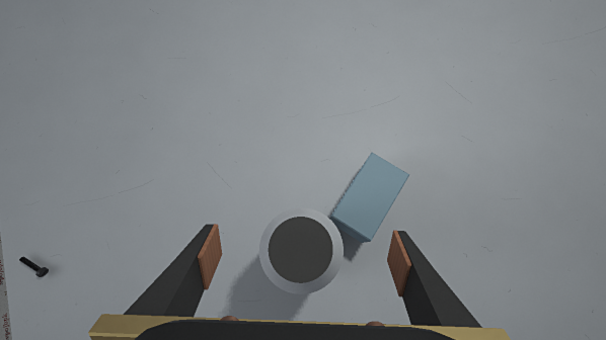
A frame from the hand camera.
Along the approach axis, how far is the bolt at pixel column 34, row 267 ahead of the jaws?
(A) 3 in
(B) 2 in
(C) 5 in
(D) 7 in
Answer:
A
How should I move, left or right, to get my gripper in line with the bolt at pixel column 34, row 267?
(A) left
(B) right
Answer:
A
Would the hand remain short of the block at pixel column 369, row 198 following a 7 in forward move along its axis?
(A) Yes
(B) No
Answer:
B
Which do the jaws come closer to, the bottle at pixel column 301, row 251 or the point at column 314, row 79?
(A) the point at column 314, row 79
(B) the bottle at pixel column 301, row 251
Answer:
B
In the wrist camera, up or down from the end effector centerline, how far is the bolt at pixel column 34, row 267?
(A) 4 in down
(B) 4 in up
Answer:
A
